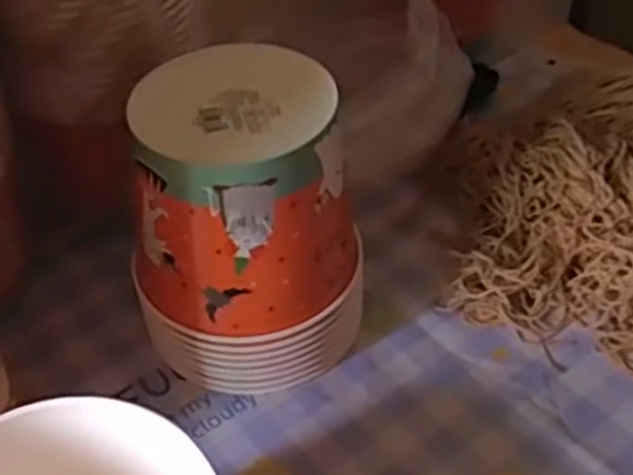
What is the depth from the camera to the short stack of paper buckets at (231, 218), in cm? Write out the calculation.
Opposite edges: (241, 43), (250, 393)
Real size across the view ≈ 23.8 cm
Size in pixels = √((250 − 241)² + (393 − 43)²) = 350 px
Focal length ≈ 840 px
Distance from the camera = focal length × real size ÷ size in pixels = 840 × 23.8 ÷ 350 = 57.1 cm
